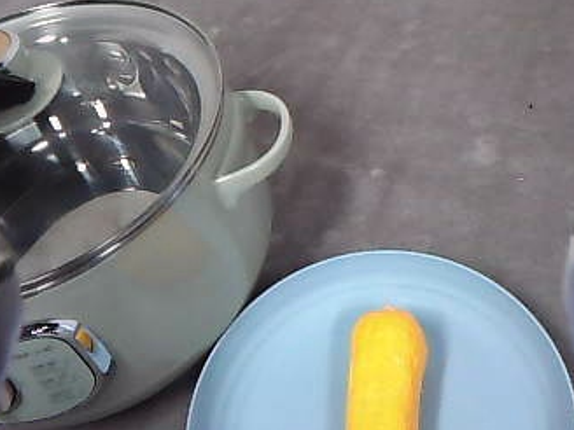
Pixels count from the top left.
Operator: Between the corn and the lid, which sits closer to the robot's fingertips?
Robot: the corn
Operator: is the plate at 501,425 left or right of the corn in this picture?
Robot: right
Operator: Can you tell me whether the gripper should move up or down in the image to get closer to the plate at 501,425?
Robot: down
